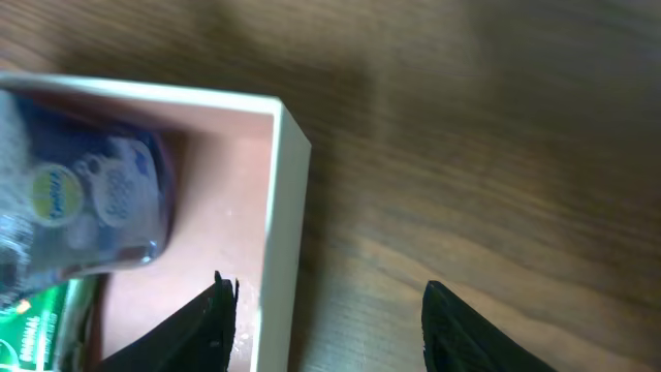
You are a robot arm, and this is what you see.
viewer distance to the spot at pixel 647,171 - 7.4 in
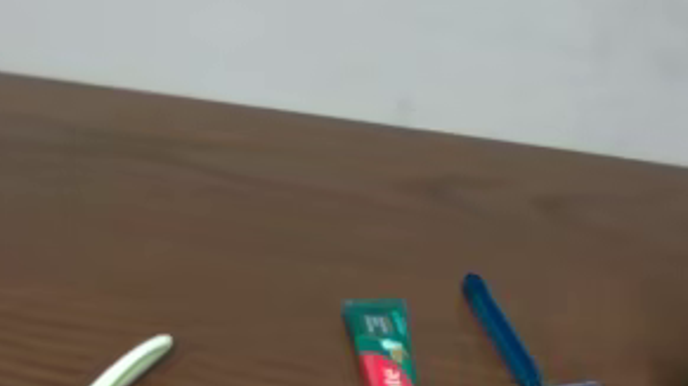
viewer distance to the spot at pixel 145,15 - 24.7 in
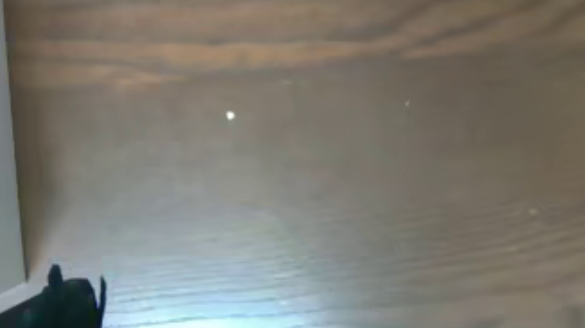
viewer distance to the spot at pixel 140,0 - 15.1 in
